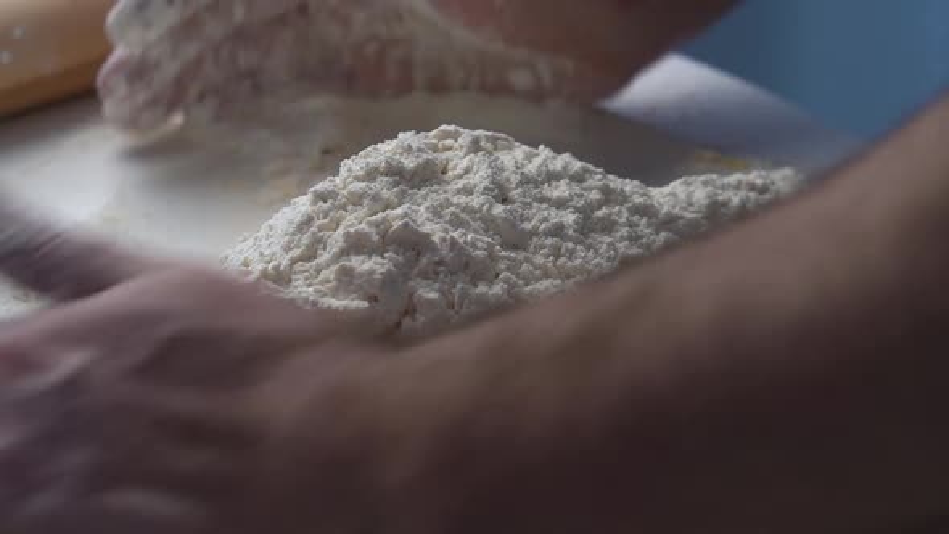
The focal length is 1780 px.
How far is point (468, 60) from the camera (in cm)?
93.2
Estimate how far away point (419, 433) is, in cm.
53.4
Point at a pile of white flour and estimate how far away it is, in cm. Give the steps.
Pixel: (475, 229)
Edges: (224, 258), (798, 180)
Size in the image = sqrt((798 - 224)^2 + (258 - 180)^2) = 579 px
Physical size: about 24.0 cm
Distance = focal length * physical size / size in the image = 1780 * 24.0 / 579 = 73.8 cm
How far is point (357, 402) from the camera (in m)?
0.544
